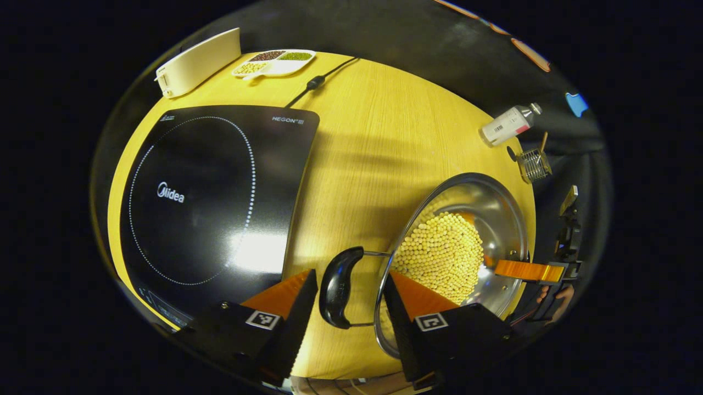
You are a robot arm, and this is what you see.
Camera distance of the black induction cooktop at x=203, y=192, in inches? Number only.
5
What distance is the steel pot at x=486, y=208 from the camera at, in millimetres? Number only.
193
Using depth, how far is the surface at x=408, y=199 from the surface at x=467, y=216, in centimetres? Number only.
10
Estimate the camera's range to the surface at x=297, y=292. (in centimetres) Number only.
10
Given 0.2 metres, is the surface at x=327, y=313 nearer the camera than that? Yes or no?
yes
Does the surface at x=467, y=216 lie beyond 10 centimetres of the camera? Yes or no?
yes
